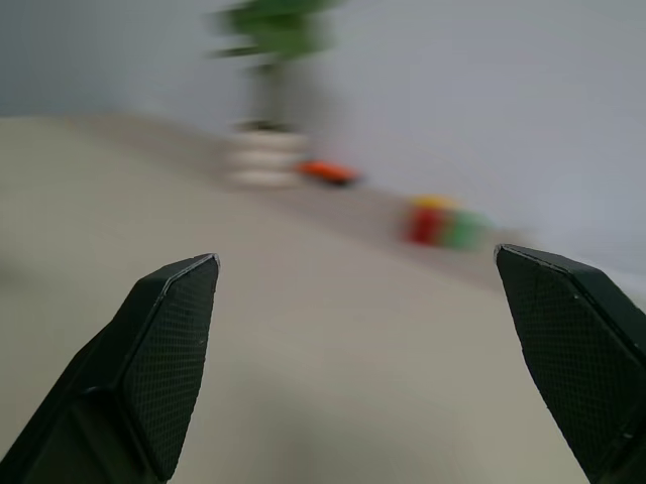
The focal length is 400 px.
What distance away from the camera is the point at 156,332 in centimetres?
6.6

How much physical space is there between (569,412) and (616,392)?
1.4 centimetres

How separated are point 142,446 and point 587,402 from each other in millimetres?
74

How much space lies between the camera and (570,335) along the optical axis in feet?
0.23

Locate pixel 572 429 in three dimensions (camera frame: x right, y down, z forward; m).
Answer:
(0.046, 0.034, 0.071)

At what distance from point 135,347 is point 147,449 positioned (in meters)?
0.02

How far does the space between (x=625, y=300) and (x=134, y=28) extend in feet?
3.21

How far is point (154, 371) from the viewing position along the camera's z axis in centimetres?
6.5

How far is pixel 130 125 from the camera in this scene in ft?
2.68

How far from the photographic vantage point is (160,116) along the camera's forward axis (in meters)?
0.86

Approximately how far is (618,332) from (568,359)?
0.01m

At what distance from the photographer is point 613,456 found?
61 millimetres

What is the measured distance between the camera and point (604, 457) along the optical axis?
6.3 cm

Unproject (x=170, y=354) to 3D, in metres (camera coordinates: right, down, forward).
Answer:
(-0.026, 0.020, 0.071)

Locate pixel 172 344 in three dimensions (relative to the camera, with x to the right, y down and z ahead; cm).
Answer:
(-2.6, 1.9, 7.2)

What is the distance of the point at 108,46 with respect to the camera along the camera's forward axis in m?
0.85

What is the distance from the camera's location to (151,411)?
0.06 meters
